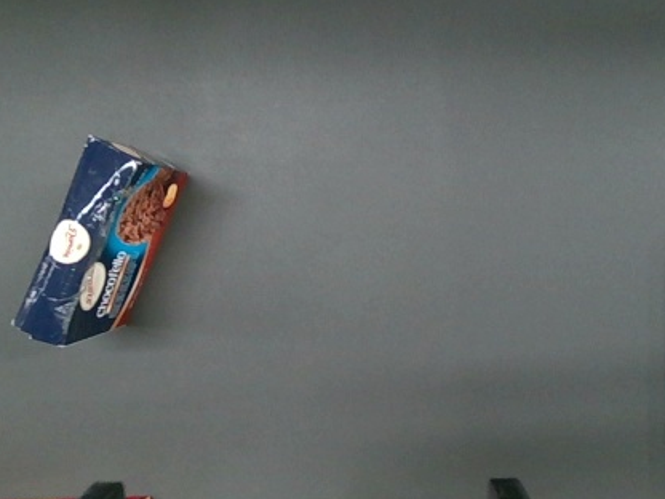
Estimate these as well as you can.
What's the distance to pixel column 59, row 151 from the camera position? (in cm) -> 58.1cm
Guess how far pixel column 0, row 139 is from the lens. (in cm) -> 58.5cm
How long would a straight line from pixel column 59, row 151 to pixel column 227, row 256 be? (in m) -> 0.183m
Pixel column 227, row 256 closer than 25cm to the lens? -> nope
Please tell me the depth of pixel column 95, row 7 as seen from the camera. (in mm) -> 576mm
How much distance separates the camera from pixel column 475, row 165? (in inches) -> 21.9in
